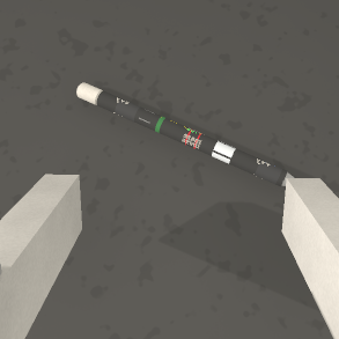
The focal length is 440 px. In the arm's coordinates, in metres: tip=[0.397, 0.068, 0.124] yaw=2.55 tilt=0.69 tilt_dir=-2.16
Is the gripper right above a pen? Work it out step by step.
Pen: pixel (184, 134)
Where the gripper would land if lowered straight down: (182, 221)
Gap right in the picture: about 0.001 m
Gap up in the picture: about 0.040 m
Picture right, in the arm's axes = (cos(yaw), sin(yaw)) = (cos(2.55), sin(2.55)) = (-0.830, 0.558)
Picture up, in the arm's axes = (-sin(yaw), cos(yaw)) = (-0.558, -0.830)
Move = gap right * picture right + gap up * picture up = 0.001 * (-0.830, 0.558) + 0.040 * (-0.558, -0.830) = (-0.023, -0.033) m
Goal = tip + move = (0.397, 0.068) + (-0.023, -0.033) = (0.374, 0.035) m
Distance to move = sqrt((-0.023)^2 + (-0.033)^2) = 0.040 m
Lined up (within 0.02 m)? 0.040 >= 0.02, so no
